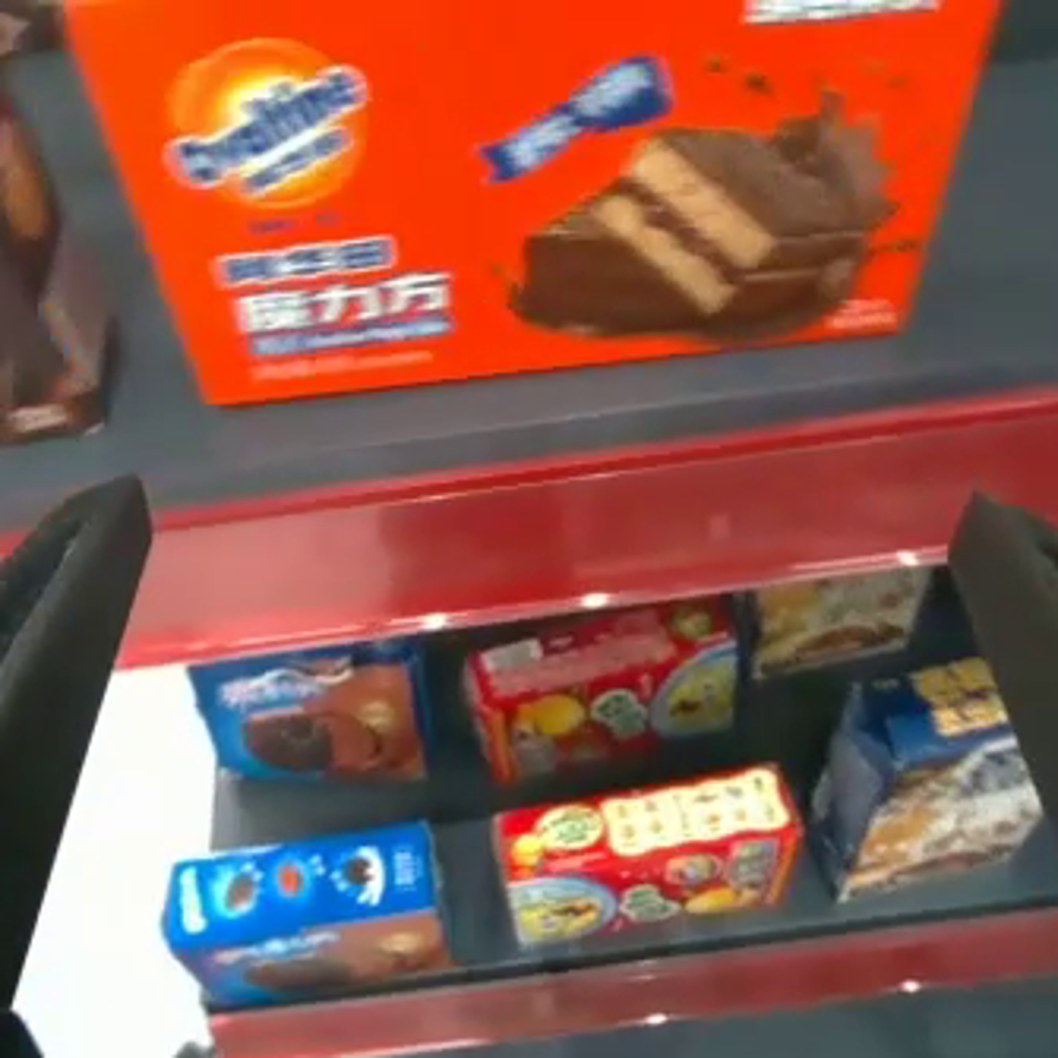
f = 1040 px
the orange snack box at [674, 851] length estimate: 12.1 cm.
distance camera to the orange snack box at [674, 851]: 41.7 cm.
